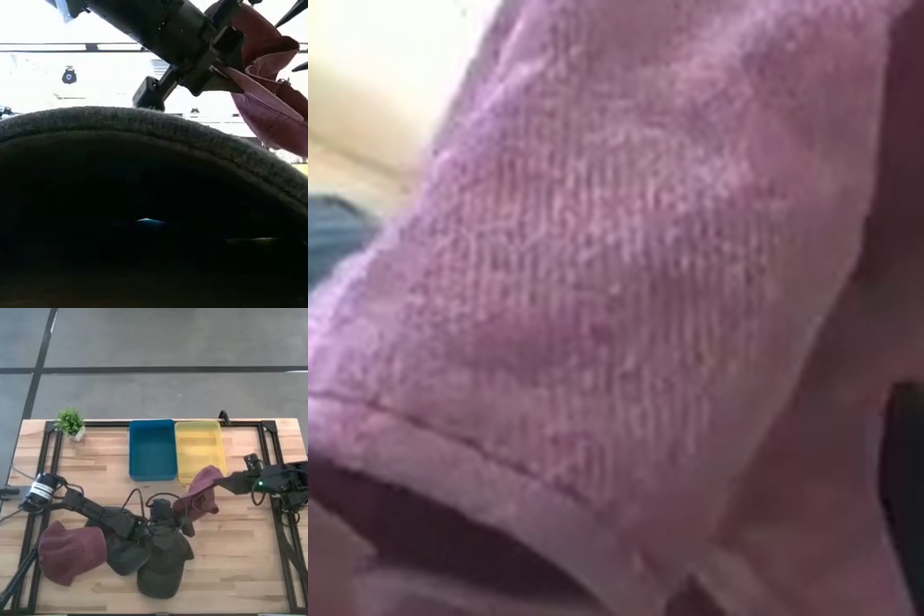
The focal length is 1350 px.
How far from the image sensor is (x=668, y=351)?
0.394ft

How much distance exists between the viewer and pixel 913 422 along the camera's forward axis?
10.9 centimetres

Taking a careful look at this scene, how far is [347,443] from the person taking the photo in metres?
0.122

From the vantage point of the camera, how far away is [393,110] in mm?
558

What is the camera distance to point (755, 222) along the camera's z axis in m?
0.121

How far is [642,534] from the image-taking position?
11.9 cm

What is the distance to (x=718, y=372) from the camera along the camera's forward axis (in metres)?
0.120

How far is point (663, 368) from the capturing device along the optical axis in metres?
0.120
